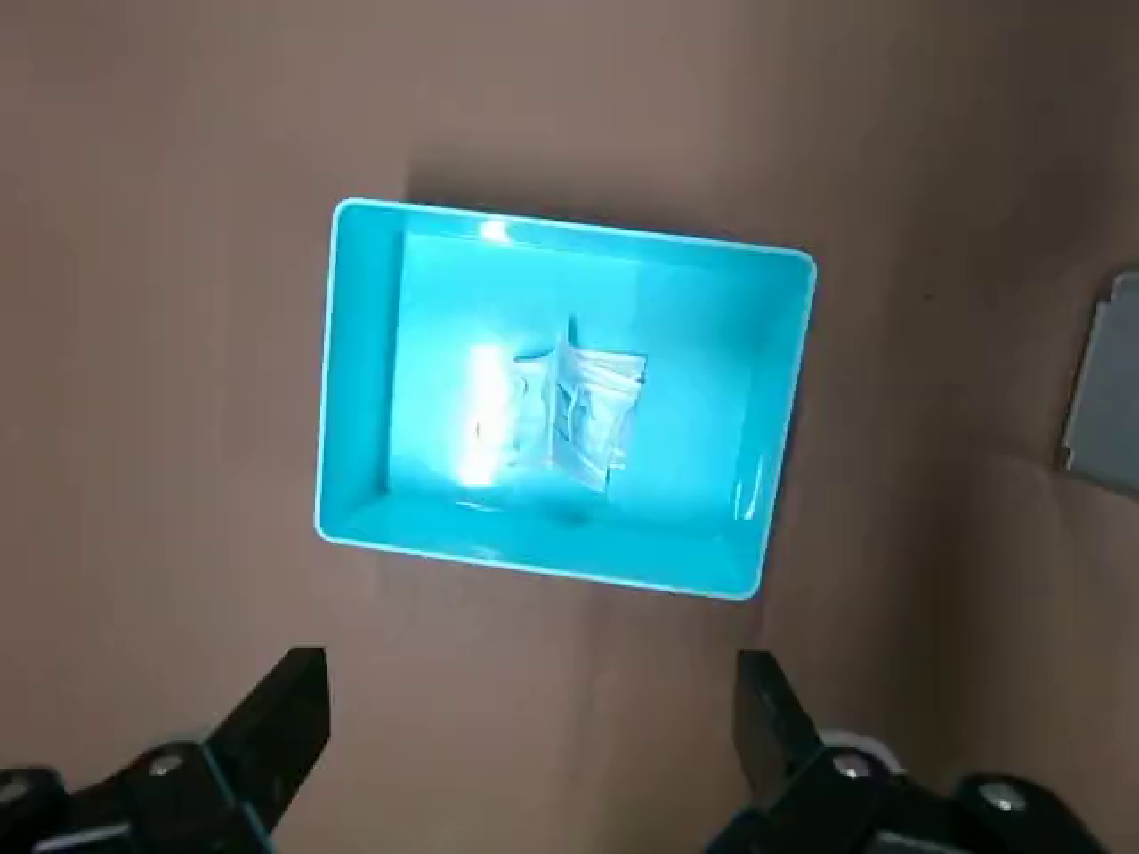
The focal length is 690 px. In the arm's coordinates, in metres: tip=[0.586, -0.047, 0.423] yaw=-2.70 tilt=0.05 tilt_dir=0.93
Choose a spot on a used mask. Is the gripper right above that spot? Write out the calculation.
Used mask: at (577, 411)
Spot straight below the gripper: (594, 421)
Error right in the picture ~ -0.014 m
Error up in the picture ~ 0.009 m
Picture right, in the arm's axes = (cos(yaw), sin(yaw)) = (cos(-2.70), sin(-2.70)) = (-0.904, -0.427)
Picture up, in the arm's axes = (-sin(yaw), cos(yaw)) = (0.427, -0.904)
Move = error right * picture right + error up * picture up = -0.014 * (-0.904, -0.427) + 0.009 * (0.427, -0.904) = (0.016, -0.002) m
Target = tip + move = (0.586, -0.047) + (0.016, -0.002) = (0.602, -0.049) m
Distance to move = sqrt(0.016**2 + (-0.002)**2) = 0.016 m
Lined up (within 0.02 m)? 0.016 < 0.02, so yes
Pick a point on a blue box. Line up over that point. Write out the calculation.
Blue box: at (767, 427)
Spot straight below the gripper: (594, 421)
Error right in the picture ~ 0.127 m
Error up in the picture ~ 0.005 m
Picture right, in the arm's axes = (cos(yaw), sin(yaw)) = (cos(-2.70), sin(-2.70)) = (-0.904, -0.427)
Picture up, in the arm's axes = (-sin(yaw), cos(yaw)) = (0.427, -0.904)
Move = error right * picture right + error up * picture up = 0.127 * (-0.904, -0.427) + 0.005 * (0.427, -0.904) = (-0.113, -0.059) m
Target = tip + move = (0.586, -0.047) + (-0.113, -0.059) = (0.473, -0.106) m
Distance to move = sqrt((-0.113)**2 + (-0.059)**2) = 0.127 m
Lined up already (within 0.02 m)? 0.127 >= 0.02, so no
